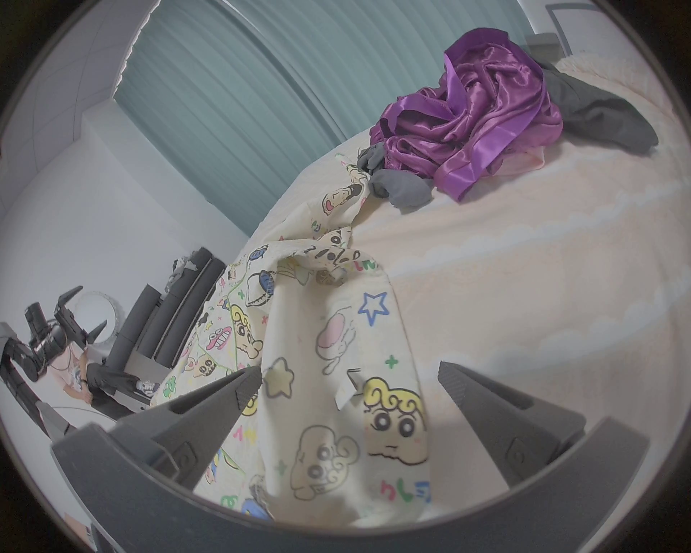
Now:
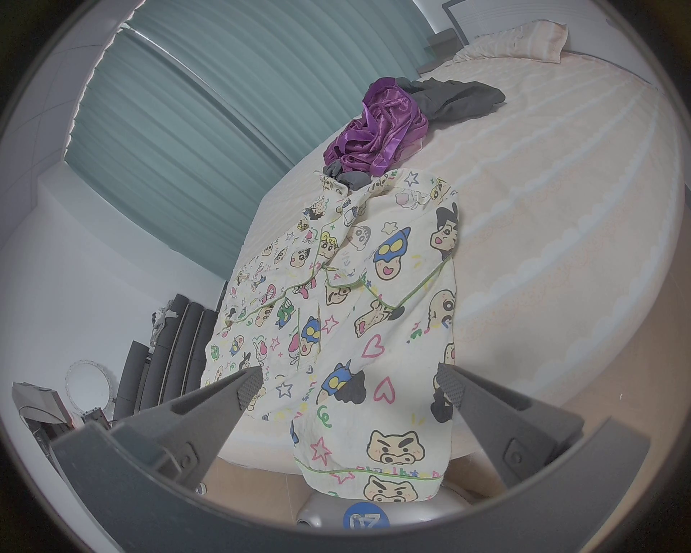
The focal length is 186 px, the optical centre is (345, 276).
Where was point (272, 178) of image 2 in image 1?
[321, 149]
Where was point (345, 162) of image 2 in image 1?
[392, 150]
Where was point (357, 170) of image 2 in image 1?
[409, 171]
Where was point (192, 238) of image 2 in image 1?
[228, 195]
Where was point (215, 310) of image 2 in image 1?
hidden
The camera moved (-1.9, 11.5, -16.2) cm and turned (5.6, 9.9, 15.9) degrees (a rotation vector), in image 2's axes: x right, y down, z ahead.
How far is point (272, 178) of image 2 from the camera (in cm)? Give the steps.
Match in image 1: (321, 149)
Lens distortion: too large to triangulate
Depth ≈ 147.7 cm
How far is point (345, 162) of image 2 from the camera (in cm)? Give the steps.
Match in image 1: (392, 150)
Lens distortion: too large to triangulate
Depth ≈ 35.5 cm
